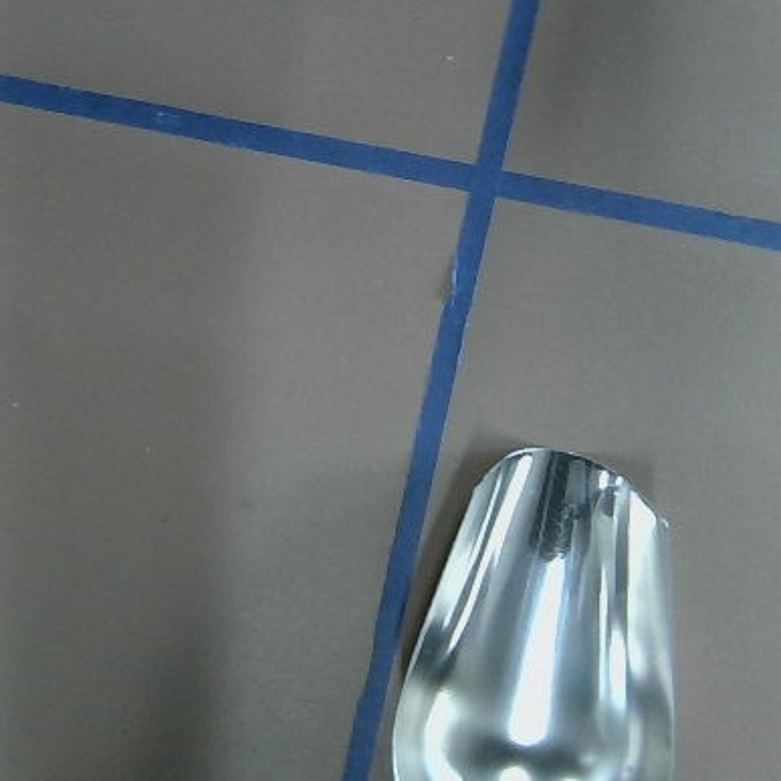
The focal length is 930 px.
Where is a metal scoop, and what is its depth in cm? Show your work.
Position in the image: (539, 675)
Edges: (428, 614), (668, 614)
Size in pixels = 668 - 428 = 240 px
Physical size ≈ 8.8 cm
Depth = focal length * physical size / size in pixels = 930 * 8.8 / 240 = 34.1 cm
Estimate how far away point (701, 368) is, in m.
0.35
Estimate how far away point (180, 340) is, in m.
0.36
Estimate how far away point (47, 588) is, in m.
0.37
